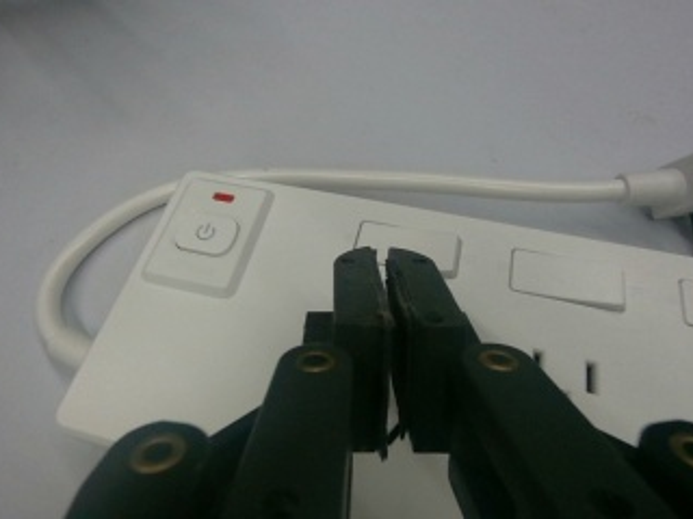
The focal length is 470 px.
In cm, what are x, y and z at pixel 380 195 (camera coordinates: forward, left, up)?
(17.7, -1.2, 2.4)

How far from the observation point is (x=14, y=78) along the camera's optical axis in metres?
0.220

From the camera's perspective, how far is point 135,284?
132 millimetres

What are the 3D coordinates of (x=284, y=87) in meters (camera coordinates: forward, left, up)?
(0.210, 0.028, 0.077)

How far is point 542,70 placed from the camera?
0.208 metres

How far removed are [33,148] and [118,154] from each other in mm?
38

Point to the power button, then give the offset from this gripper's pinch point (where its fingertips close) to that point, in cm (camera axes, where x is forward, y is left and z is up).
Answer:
(208, 230), offset (2.6, 4.8, 1.5)

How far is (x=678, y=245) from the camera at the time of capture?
0.527ft

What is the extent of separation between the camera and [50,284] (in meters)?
0.152

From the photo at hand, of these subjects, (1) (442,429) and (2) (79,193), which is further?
(2) (79,193)

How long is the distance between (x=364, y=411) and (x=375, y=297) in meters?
0.019

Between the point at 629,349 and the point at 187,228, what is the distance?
4.87 inches

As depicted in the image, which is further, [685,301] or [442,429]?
[685,301]

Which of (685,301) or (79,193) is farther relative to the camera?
(79,193)

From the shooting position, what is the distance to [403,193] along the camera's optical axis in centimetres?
17.6

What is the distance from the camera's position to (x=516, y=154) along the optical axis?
0.184 m

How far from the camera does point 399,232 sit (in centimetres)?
13.8

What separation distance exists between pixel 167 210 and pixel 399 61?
0.428ft
